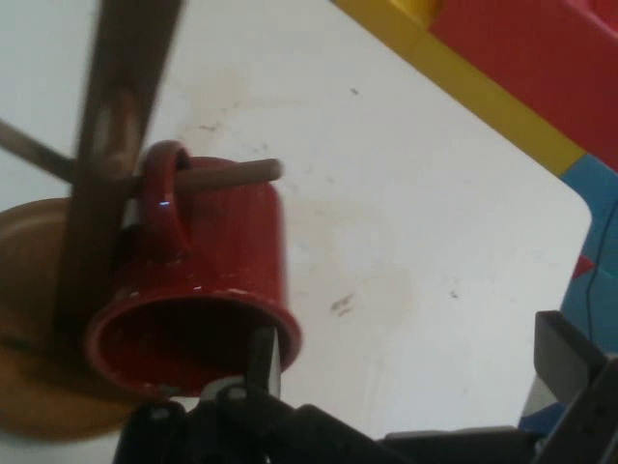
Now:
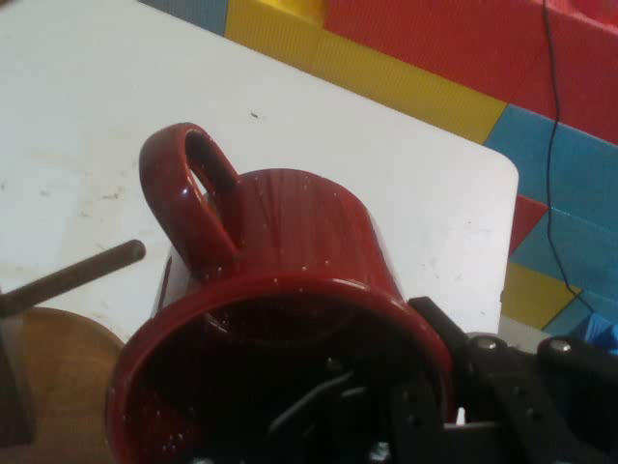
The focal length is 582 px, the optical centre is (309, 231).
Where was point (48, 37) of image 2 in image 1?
out of view
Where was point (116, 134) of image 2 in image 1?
[225, 73]
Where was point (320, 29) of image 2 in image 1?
[423, 29]
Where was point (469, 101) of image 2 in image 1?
[549, 140]
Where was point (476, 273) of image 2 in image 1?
[531, 300]
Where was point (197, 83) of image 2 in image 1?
[308, 46]
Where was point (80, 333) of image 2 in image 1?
hidden
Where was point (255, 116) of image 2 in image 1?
[355, 92]
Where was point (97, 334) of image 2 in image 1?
hidden
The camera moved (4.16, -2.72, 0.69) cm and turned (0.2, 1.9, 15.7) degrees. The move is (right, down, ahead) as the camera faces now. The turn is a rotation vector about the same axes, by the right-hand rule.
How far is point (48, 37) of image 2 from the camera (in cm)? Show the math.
Same point in image 1: out of view, so can't triangulate
Estimated depth: about 57.5 cm
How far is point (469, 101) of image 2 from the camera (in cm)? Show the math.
Same point in image 1: (549, 140)
Lens distortion: small
Corrected for the turn = (549, 140) rotated by (-0.2, -1.9, -15.7) degrees = (494, 85)
Parallax in x = 494 - 469 = 25 px
Pixels from centre = 494 - 309 = 185 px
Depth = (focal length * move right - pixels from centre * move ahead) / parallax = (582 * 4.16 - 185 * 0.69) / 25 = (2421.12 - 127.65) / 25 = 2293.47 / 25 = 91.7 cm
